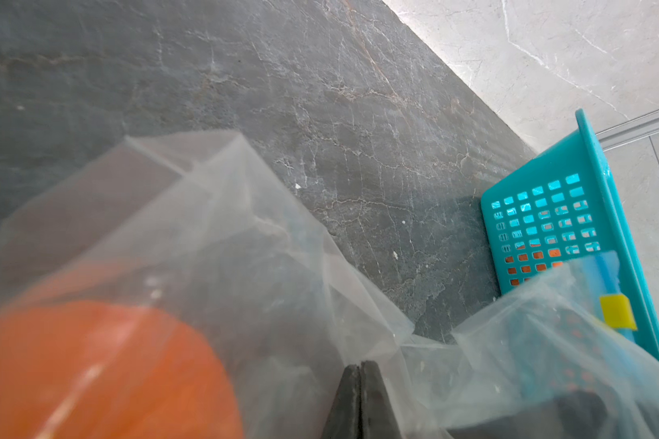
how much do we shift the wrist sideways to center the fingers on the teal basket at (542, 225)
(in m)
0.161 meters to the right
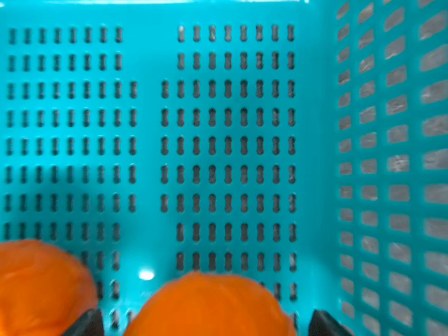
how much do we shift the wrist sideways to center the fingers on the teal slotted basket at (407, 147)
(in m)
0.080 meters to the right
